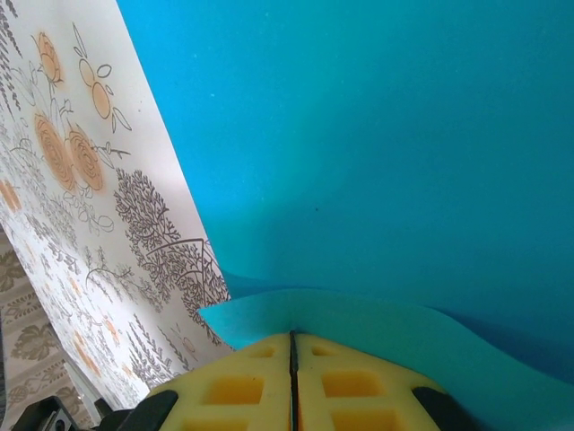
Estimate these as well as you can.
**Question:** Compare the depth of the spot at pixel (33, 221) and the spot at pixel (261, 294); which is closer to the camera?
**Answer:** The nearer one is the spot at pixel (261, 294).

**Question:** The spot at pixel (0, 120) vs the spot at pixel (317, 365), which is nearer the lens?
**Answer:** It's the spot at pixel (317, 365).

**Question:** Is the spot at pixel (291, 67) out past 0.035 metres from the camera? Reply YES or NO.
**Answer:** YES

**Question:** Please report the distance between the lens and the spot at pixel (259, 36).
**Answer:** It's roughly 0.063 metres from the lens.

